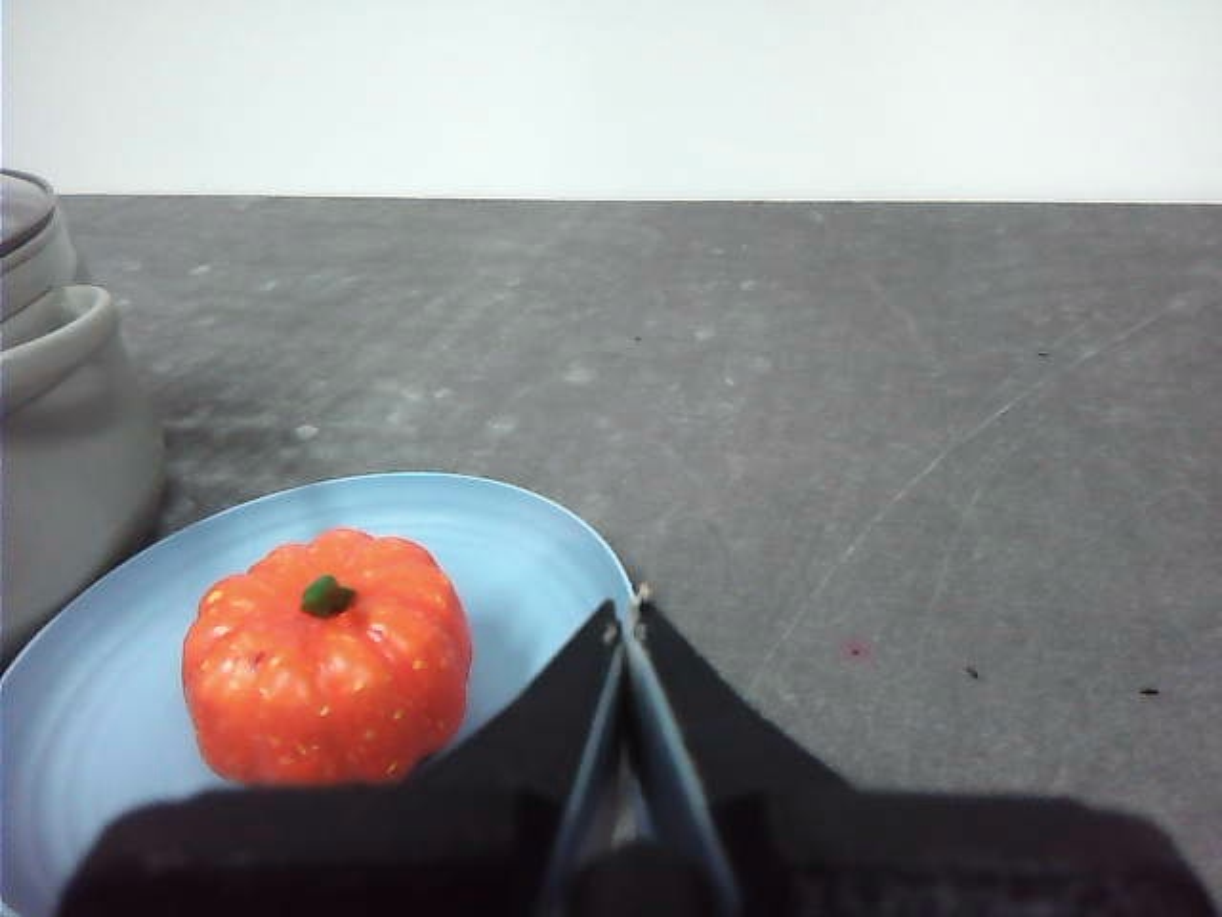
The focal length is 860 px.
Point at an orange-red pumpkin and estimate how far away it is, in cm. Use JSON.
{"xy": [327, 660], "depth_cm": 22.8}
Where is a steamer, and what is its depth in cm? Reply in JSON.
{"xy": [58, 440], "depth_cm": 28.6}
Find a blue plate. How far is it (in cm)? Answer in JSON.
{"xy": [537, 554], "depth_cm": 33.3}
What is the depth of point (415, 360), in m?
0.511
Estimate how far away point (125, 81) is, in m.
0.816
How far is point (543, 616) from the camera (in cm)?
31.2
